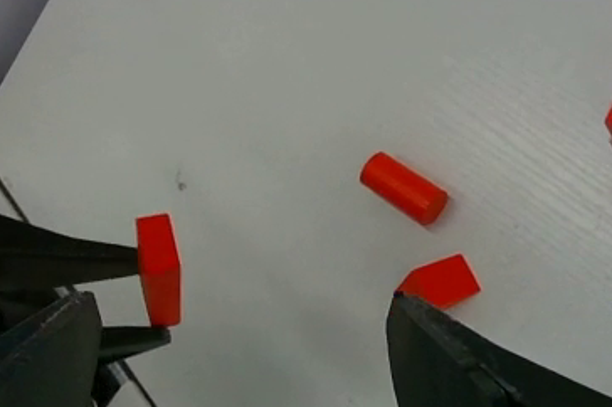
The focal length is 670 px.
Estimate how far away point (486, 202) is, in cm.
38.6
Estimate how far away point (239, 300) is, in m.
0.477
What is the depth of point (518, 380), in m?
0.090
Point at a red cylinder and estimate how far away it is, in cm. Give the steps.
Location: (411, 192)
Edges: (366, 163), (441, 213)
Size in pixels = √((441 - 366)² + (213 - 163)²) = 90 px
Physical size ≈ 5.4 cm
Distance = focal length × physical size / size in pixels = 670 × 5.4 / 90 = 40.2 cm
